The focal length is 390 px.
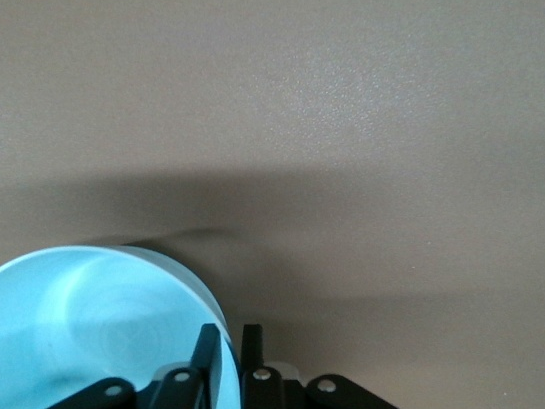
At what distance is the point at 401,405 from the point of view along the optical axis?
196 mm

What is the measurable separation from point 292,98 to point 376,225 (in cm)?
7.1

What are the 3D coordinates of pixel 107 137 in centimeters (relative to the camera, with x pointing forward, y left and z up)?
(17.9, 7.7, 3.1)

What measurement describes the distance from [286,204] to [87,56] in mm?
114

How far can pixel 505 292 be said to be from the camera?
0.619 ft

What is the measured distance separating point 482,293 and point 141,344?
0.169 metres

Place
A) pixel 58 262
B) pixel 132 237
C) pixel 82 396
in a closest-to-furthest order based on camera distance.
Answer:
pixel 82 396, pixel 58 262, pixel 132 237

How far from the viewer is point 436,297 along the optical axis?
18.9cm

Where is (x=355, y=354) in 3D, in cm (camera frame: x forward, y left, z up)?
(19.2, -4.1, -7.5)

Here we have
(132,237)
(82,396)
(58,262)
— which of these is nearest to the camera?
(82,396)

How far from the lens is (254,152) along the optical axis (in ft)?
0.590

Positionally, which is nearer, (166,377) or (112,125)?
(166,377)

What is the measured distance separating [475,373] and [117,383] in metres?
0.170

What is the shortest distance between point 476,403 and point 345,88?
169 millimetres

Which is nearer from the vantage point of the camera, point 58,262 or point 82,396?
point 82,396

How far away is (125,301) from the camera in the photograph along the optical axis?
0.186 metres

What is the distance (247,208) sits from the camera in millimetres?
183

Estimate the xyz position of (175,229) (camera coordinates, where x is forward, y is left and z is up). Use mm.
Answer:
(185, 47, -12)

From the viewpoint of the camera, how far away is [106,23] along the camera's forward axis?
0.173 m

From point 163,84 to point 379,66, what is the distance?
98 mm

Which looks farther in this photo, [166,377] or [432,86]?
[432,86]

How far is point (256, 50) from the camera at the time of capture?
175 mm

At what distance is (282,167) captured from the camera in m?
0.181
